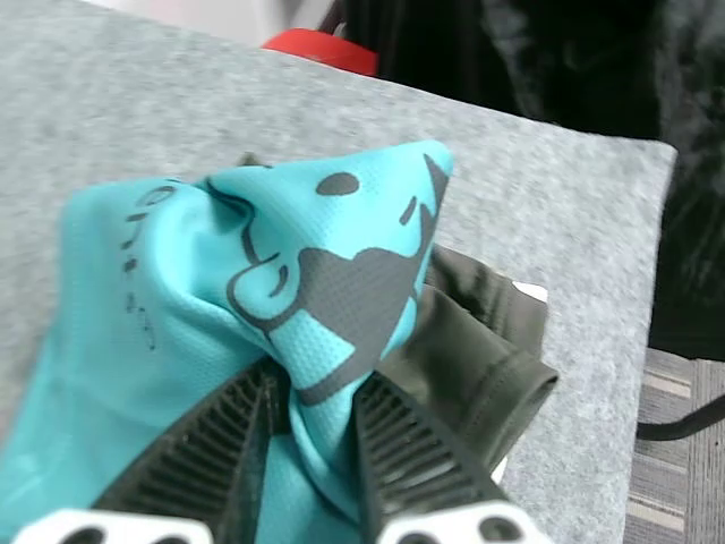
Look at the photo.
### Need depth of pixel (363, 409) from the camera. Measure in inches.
4.2 inches

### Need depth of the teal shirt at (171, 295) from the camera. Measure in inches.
5.1 inches

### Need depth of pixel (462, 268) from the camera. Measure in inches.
10.2 inches

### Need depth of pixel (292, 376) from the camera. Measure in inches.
4.5 inches

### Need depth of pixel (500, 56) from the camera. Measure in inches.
18.4 inches

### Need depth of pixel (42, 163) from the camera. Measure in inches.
12.7 inches

